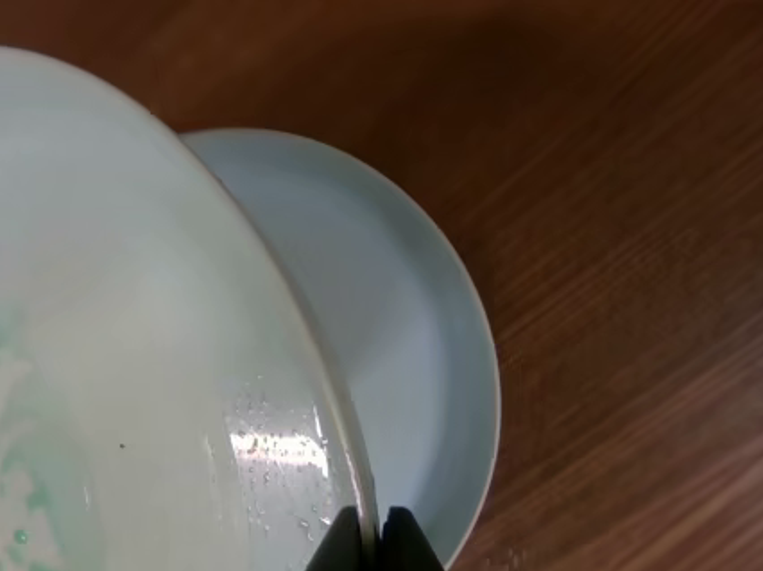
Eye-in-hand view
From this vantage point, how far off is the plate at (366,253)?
20.1 cm
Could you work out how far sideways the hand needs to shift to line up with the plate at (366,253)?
left by 0.4 cm
